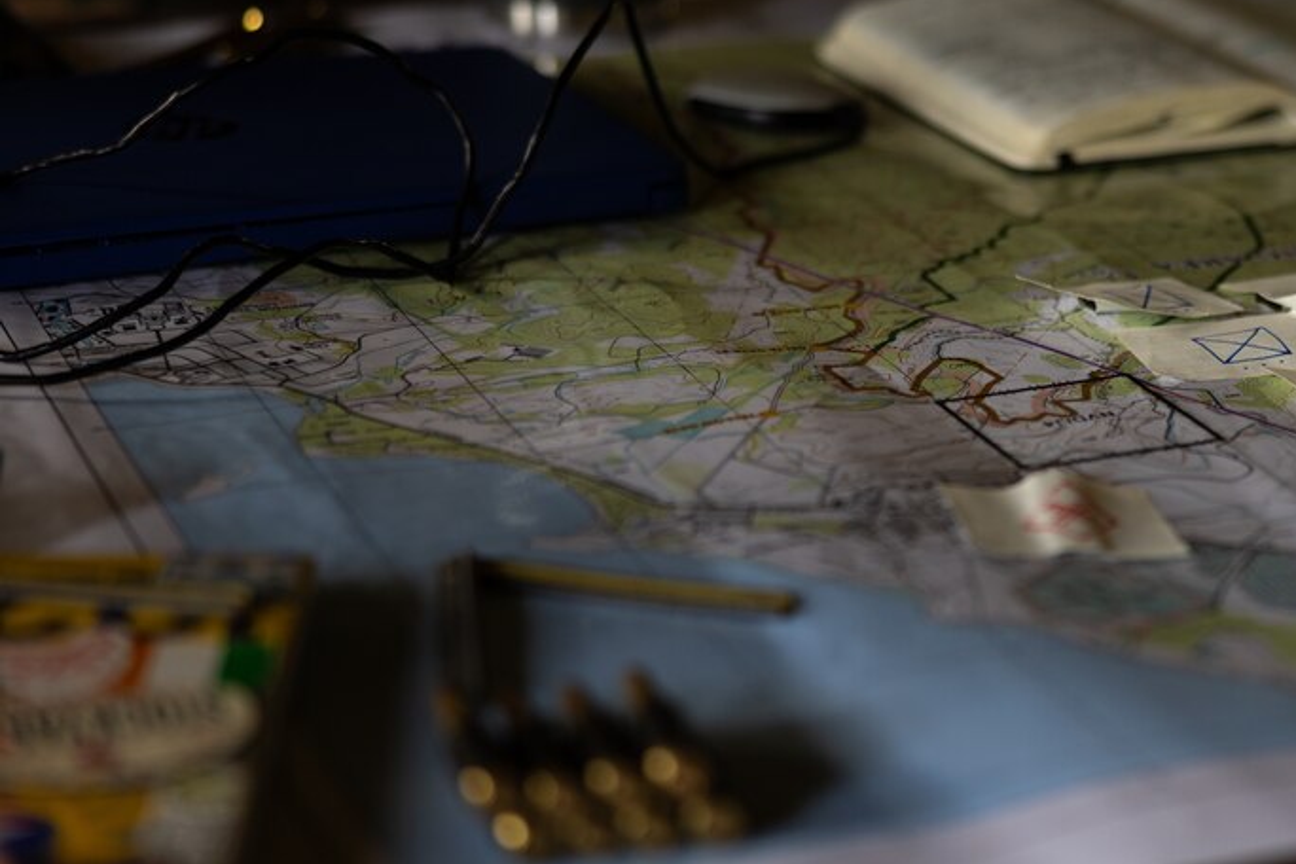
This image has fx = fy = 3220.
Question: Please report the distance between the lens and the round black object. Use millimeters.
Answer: 1019 mm, roughly.

